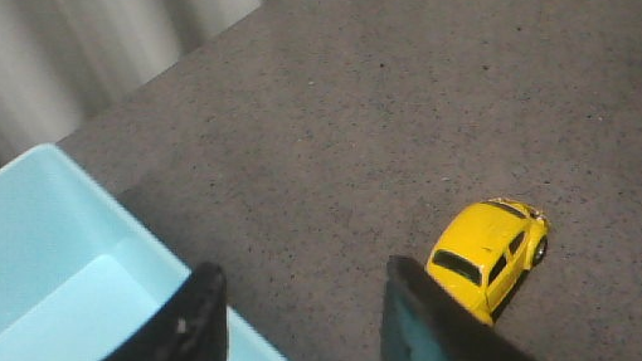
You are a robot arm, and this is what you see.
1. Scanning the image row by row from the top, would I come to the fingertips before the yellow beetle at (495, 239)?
no
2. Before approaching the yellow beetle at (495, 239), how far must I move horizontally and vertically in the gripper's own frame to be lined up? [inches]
right 4.4 in / down 3.6 in
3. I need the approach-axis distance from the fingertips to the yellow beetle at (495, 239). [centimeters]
approx. 20.9 cm
